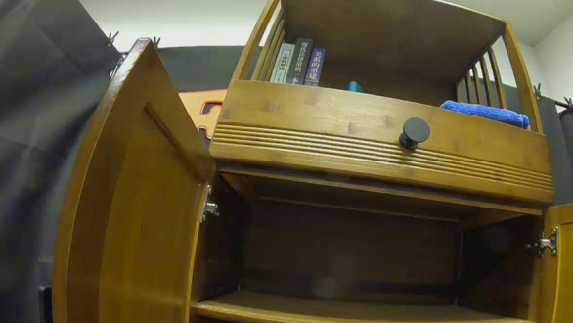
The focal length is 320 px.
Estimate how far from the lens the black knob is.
385 mm
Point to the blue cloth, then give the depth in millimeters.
x=482, y=113, 458 mm
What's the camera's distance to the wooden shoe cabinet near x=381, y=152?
415 mm
